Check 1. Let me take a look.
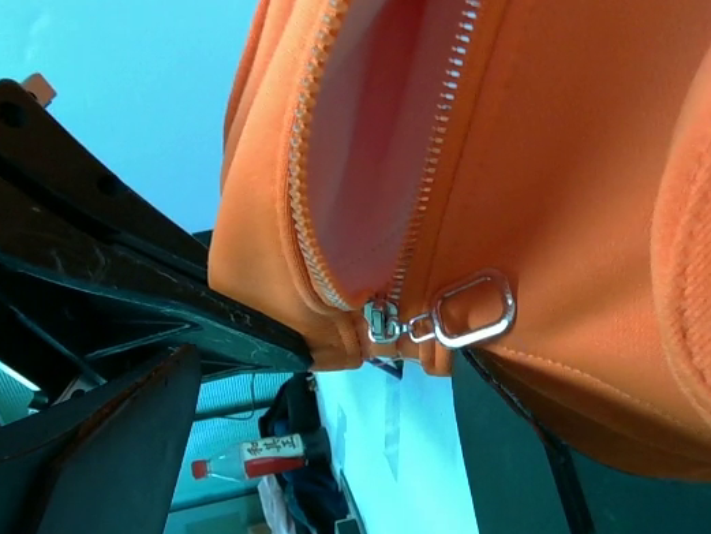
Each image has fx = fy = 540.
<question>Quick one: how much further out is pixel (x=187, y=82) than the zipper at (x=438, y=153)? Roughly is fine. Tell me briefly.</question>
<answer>0.57 meters, approximately.</answer>
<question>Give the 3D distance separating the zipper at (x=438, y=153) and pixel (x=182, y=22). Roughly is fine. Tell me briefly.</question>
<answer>Best guess: 0.64 meters.</answer>
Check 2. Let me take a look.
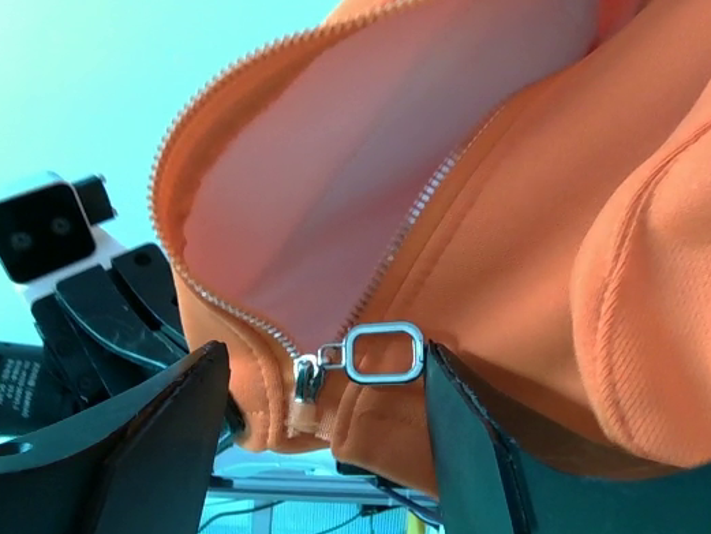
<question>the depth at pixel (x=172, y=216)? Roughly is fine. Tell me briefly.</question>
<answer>0.14 meters.</answer>
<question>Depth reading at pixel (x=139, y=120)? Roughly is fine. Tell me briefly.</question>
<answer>The depth is 0.71 meters.</answer>
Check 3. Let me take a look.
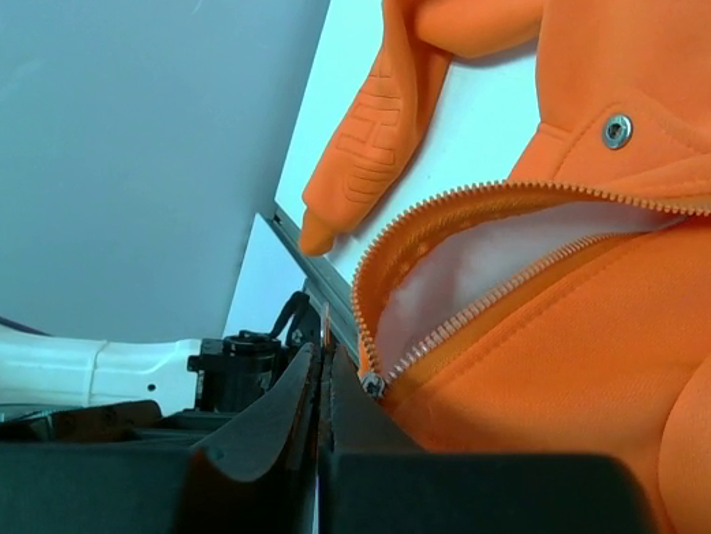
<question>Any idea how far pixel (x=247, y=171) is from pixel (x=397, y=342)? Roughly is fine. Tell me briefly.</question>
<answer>About 0.60 meters, straight-line.</answer>
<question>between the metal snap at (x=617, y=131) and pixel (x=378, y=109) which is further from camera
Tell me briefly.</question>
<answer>Farther: pixel (x=378, y=109)</answer>
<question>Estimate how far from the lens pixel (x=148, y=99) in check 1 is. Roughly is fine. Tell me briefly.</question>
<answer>0.68 meters from the camera.</answer>
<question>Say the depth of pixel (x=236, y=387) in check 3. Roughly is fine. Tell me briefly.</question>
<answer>Close to 0.46 meters.</answer>
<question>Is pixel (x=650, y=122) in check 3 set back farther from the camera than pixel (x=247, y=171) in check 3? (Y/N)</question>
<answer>N</answer>
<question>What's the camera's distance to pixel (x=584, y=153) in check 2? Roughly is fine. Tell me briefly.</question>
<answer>I'd say 0.14 meters.</answer>
